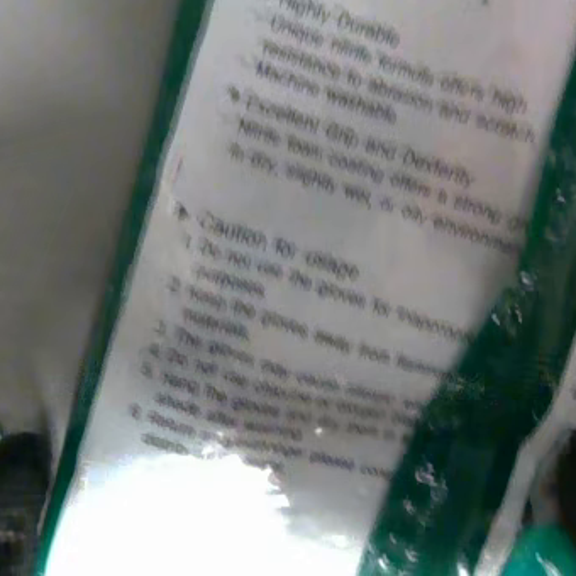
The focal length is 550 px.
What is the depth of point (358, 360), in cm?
8.7
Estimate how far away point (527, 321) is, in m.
0.09
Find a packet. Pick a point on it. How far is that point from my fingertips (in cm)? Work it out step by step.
Where the fingertips would meet: at (294, 467), depth ≈ 9.5 cm
Packet: at (326, 222), depth ≈ 8.3 cm
Ahead = object depth − fingertip depth = 8.3 − 9.5 = -1.2 cm
Right of the fingertips ≈ 0.5 cm
Down from the fingertips ≈ -4.1 cm
Total distance = √(ahead² + right² + down²) = √((-1.2)² + 0.5² + (-4.1)²) = 4.3 cm
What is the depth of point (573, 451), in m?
0.09
